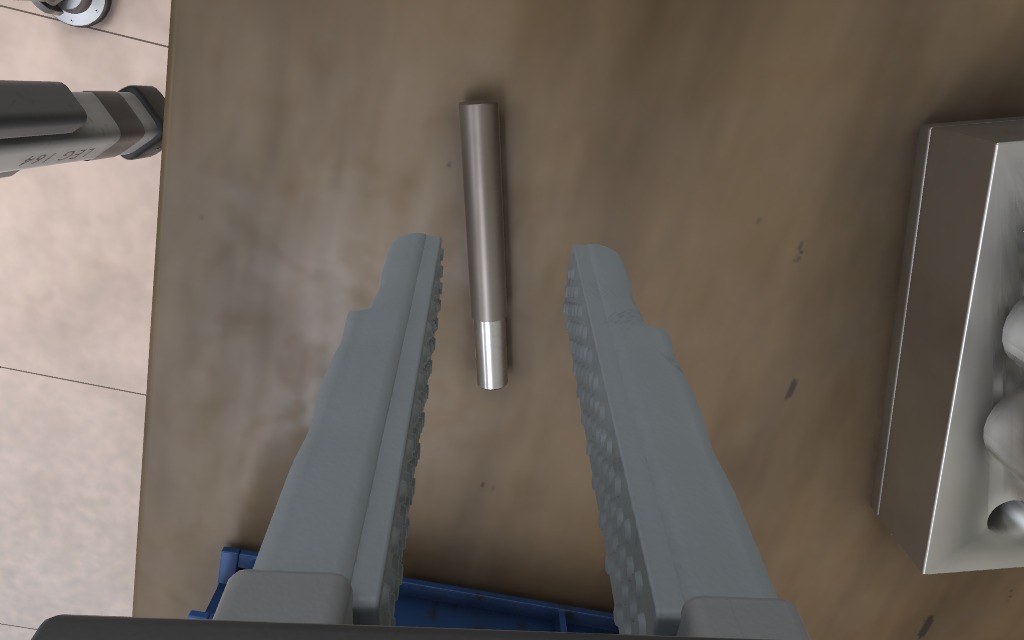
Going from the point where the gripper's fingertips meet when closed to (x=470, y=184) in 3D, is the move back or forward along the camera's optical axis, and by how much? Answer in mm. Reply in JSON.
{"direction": "forward", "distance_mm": 91}

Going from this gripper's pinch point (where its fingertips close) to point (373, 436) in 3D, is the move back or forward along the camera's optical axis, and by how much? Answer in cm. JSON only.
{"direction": "back", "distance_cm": 7.0}

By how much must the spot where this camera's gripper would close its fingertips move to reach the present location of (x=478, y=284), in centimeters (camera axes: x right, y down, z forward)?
(-1.1, -0.2, 10.5)

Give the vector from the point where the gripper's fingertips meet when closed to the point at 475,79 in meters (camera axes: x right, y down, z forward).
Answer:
(-0.011, -0.074, 0.090)

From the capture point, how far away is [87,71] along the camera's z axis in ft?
3.593

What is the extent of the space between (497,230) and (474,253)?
0.012m

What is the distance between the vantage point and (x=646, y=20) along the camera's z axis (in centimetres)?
25.2

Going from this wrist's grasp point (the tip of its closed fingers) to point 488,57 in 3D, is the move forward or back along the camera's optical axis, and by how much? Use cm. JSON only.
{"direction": "forward", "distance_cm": 8.7}

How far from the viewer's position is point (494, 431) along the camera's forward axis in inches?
12.28

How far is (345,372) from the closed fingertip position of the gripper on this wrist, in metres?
0.064

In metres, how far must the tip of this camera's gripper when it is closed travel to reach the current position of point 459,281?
0.120

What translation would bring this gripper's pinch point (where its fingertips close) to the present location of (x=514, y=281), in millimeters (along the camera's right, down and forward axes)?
(3, -4, 119)

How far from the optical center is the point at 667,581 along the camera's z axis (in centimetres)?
8.1

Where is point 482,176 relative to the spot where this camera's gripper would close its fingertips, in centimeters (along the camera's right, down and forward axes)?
(-0.9, -4.0, 8.9)

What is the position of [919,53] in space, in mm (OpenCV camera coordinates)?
(144, -94, 258)

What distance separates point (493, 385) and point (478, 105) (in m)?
0.107

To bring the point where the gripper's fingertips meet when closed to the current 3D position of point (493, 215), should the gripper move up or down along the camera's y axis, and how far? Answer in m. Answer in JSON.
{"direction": "up", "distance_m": 0.027}

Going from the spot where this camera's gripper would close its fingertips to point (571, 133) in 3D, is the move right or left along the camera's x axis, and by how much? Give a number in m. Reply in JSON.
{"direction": "right", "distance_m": 0.023}

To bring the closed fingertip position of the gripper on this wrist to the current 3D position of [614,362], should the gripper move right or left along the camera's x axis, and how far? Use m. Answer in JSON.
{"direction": "right", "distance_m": 0.019}
